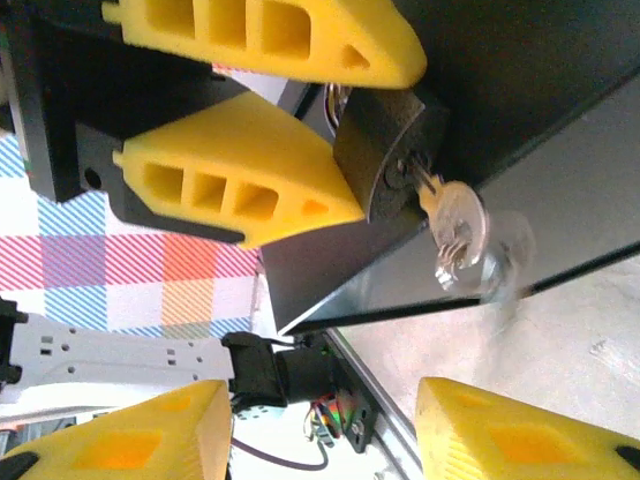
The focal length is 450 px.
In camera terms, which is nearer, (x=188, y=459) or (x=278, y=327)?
(x=188, y=459)

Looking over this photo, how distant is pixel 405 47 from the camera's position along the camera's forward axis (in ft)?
0.32

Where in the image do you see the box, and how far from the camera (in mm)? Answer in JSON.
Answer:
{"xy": [527, 57], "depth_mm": 80}

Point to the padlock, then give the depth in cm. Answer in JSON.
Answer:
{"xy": [379, 155], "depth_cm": 10.0}

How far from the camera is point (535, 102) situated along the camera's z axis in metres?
0.08

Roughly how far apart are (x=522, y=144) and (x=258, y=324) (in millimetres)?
771

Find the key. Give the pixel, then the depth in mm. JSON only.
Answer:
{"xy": [457, 224], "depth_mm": 88}

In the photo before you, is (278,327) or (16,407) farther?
(16,407)

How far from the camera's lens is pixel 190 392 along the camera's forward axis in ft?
0.28

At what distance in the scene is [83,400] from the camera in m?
0.37

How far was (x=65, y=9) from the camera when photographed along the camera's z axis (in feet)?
0.30

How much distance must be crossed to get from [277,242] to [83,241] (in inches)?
22.74

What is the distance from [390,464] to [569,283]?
271 millimetres

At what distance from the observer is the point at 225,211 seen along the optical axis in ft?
0.39

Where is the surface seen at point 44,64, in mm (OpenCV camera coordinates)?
(-64, -41, 103)

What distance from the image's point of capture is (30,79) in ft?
0.34

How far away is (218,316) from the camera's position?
824 millimetres

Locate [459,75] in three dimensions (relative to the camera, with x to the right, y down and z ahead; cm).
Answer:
(2.9, -3.5, 9.5)

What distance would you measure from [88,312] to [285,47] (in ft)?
2.41
